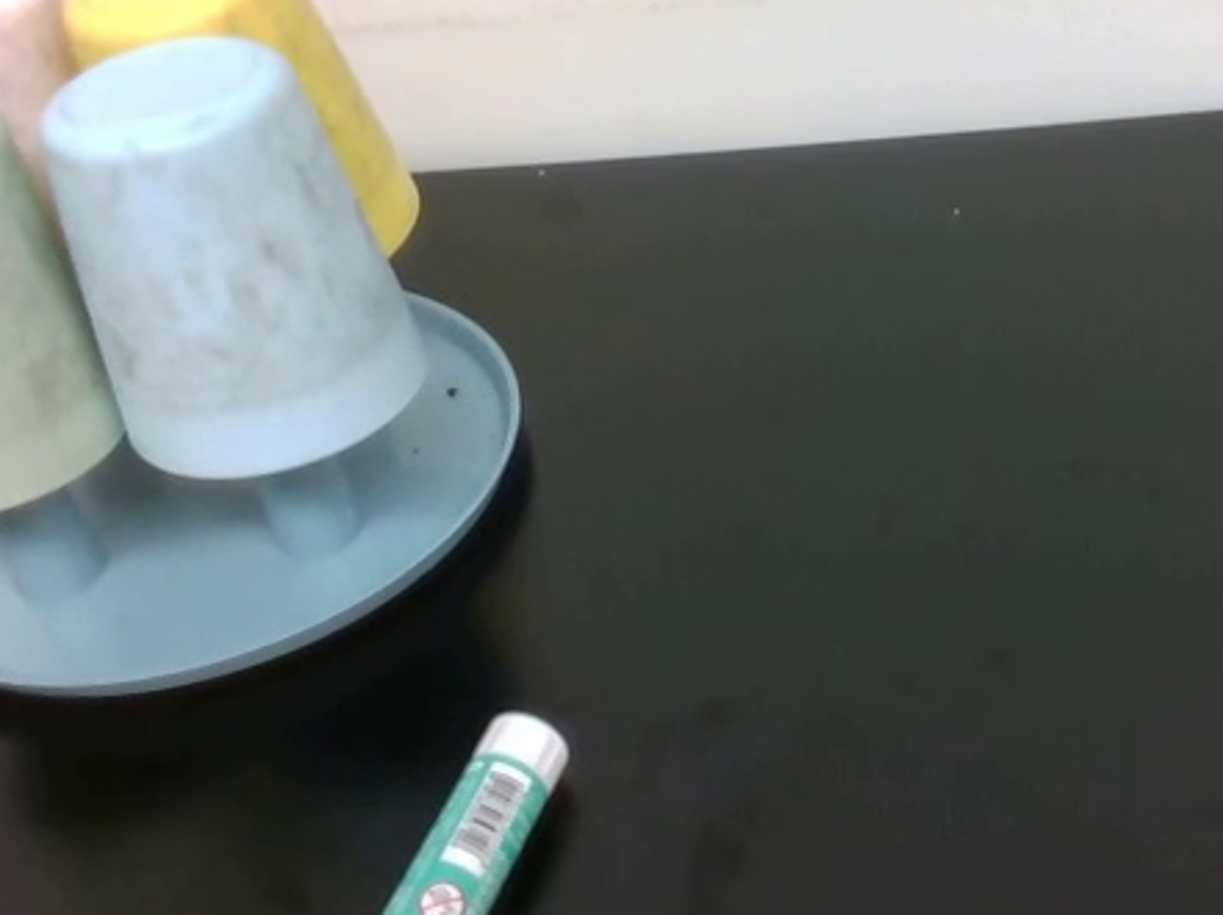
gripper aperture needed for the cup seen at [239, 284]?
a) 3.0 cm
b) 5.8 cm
b
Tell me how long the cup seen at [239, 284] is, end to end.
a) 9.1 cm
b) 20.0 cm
a
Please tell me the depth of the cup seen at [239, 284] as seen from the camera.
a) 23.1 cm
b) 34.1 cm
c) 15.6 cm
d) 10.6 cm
b
